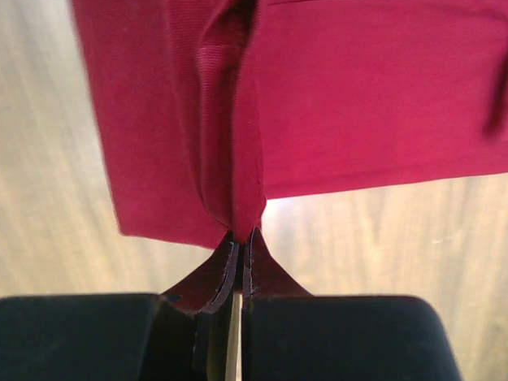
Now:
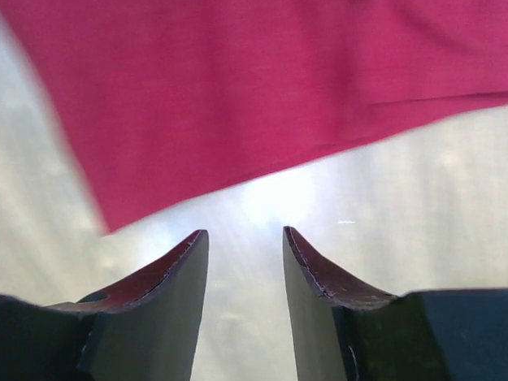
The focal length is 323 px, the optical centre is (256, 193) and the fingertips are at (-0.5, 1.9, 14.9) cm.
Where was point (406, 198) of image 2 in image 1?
[496, 230]
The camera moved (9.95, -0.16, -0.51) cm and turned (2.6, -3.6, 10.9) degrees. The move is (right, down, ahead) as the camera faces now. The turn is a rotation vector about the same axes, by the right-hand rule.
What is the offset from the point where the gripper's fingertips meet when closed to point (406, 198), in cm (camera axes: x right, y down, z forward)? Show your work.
Same point in image 1: (496, 230)
Lens distortion: small
With the camera's turn undone = (496, 230) rotated by (-2.6, 3.6, -10.9) degrees = (534, 196)
Parallax in x = 534 - 406 = 128 px
Pixels from centre = 534 - 256 = 278 px
Depth = (focal length × move right - pixels from centre × move ahead) / parallax = (323 × 9.95 - 278 × (-0.51)) / 128 = (3213.85 - (-141.78)) / 128 = 3355.63 / 128 = 26.2 cm
Right of the camera ≈ 12.4 cm
Down from the camera ≈ 0.4 cm
From the fingertips = (right, down, depth) - fingertips = (12.4, 0.4, 26.2) - (-0.5, 1.9, 14.9) = (12.9, -1.5, 11.3) cm
Would closing now pinch that exact spot? no
